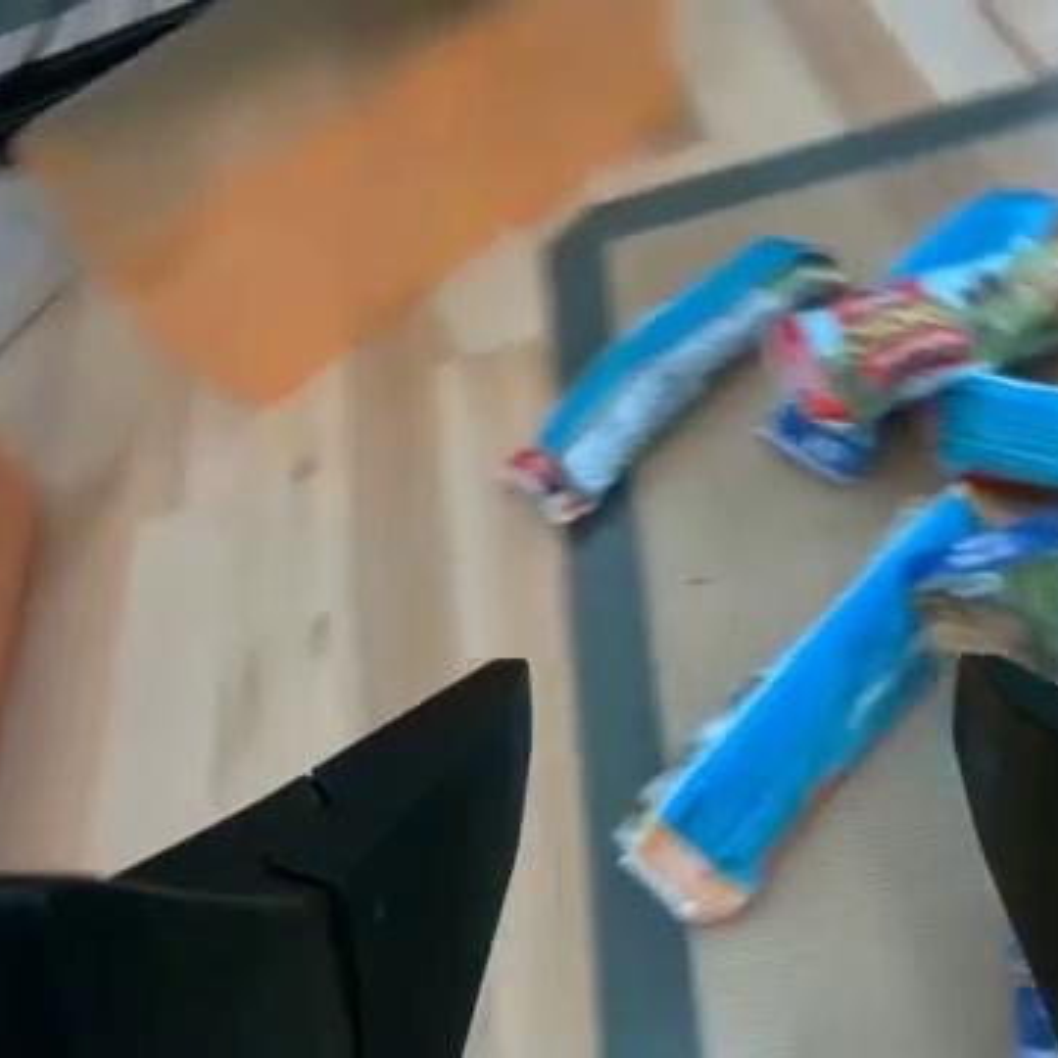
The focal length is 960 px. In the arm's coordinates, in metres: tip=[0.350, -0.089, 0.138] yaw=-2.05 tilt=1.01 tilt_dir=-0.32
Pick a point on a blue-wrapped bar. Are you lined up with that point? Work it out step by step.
Blue-wrapped bar: pixel (809, 724)
Going straight down, the gripper lands at: (861, 983)
Gap right in the image ≈ -0.004 m
Gap up in the image ≈ 0.056 m
Image right, in the arm's axes = (cos(yaw), sin(yaw)) = (cos(-2.05), sin(-2.05)) = (-0.461, -0.887)
Image up, in the arm's axes = (-sin(yaw), cos(yaw)) = (0.887, -0.461)
Move = gap right · image right + gap up · image up = -0.004 · (-0.461, -0.887) + 0.056 · (0.887, -0.461) = (0.052, -0.022) m
Goal = tip + move = (0.350, -0.089) + (0.052, -0.022) = (0.402, -0.111) m
Length of the move = √(0.052² + (-0.022)²) = 0.056 m
Lined up (within 0.02 m)? 0.056 ≥ 0.02, so no
